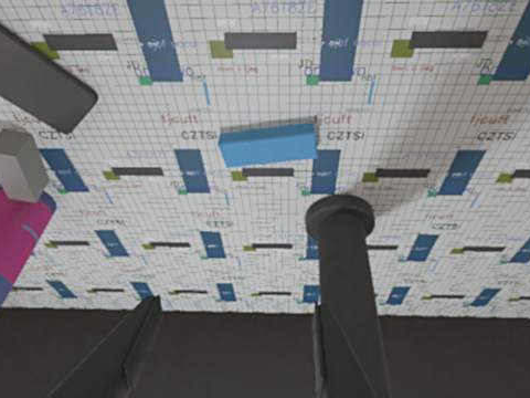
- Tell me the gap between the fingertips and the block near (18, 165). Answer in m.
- 0.342 m
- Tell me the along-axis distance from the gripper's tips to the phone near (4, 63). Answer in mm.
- 213 mm
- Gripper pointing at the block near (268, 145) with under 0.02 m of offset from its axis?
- Yes
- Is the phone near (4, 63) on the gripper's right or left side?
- Left
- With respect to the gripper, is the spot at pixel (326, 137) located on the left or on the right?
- Right
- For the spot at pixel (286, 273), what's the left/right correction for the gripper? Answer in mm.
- Right 19 mm
